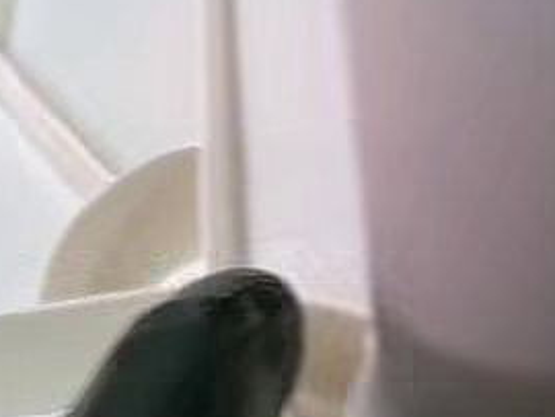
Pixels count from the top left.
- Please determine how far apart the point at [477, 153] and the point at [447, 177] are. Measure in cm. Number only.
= 0.4
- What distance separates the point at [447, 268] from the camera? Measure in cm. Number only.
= 6.4
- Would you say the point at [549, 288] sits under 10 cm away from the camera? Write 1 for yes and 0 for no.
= 1
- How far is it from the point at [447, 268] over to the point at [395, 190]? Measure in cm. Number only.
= 0.7
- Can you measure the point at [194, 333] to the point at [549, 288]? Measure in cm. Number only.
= 3.2
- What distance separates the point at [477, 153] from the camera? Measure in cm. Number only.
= 5.6
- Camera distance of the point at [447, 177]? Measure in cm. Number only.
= 5.9
